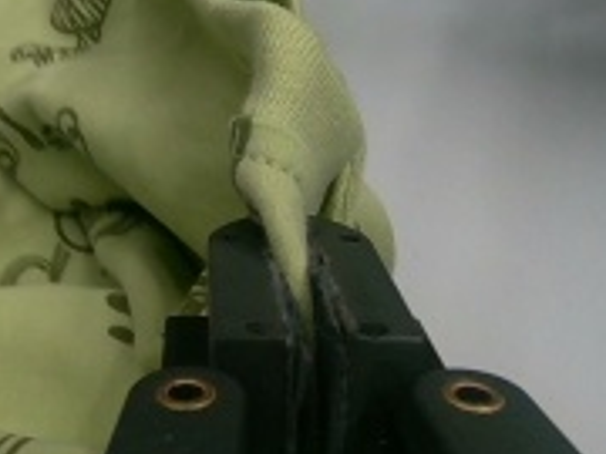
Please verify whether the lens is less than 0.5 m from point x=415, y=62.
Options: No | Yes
Yes
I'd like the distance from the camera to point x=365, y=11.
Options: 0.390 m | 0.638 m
0.390 m
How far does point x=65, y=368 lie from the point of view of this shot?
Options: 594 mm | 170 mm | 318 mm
170 mm
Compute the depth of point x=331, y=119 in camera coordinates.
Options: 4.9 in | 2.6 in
4.9 in
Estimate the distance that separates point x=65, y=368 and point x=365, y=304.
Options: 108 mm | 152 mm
108 mm
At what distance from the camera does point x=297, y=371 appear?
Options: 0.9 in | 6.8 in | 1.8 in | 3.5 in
3.5 in
